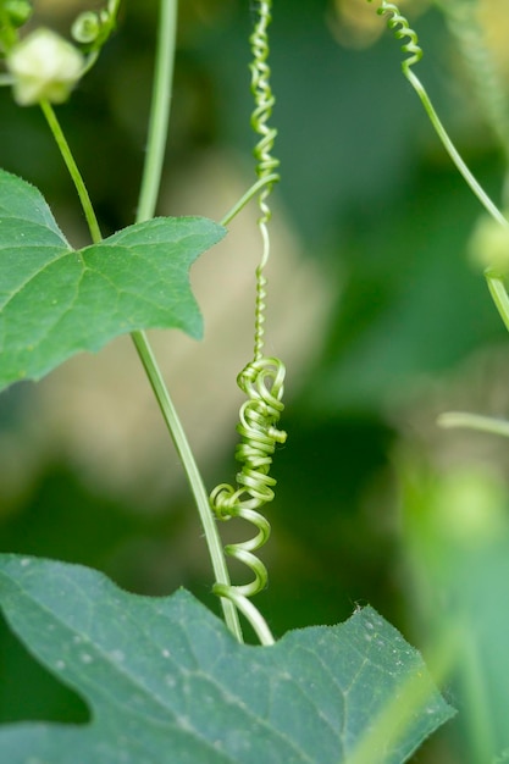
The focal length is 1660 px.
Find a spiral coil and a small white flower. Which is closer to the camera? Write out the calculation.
Spiral coil: pixel (254, 463), depth ≈ 29.1 cm
Small white flower: pixel (44, 67), depth ≈ 25.8 cm
Depths: 25.8 < 29.1
Closer to the camera: small white flower
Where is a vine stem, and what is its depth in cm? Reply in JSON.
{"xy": [72, 170], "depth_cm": 28.8}
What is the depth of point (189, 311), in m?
0.262
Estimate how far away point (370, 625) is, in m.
0.277
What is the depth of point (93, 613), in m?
0.252
